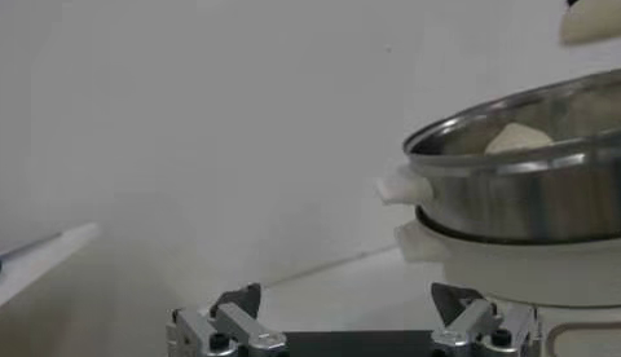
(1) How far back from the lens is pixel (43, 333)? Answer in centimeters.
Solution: I'd say 76.1 centimeters.
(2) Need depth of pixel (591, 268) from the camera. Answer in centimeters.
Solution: Its depth is about 28.6 centimeters.
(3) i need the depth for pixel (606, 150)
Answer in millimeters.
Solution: 262 millimeters from the camera.
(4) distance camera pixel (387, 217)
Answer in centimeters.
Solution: Depth: 73.3 centimeters.
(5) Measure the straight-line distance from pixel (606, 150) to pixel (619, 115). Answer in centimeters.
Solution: About 25.8 centimeters, straight-line.
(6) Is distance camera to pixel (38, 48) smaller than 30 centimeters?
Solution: no
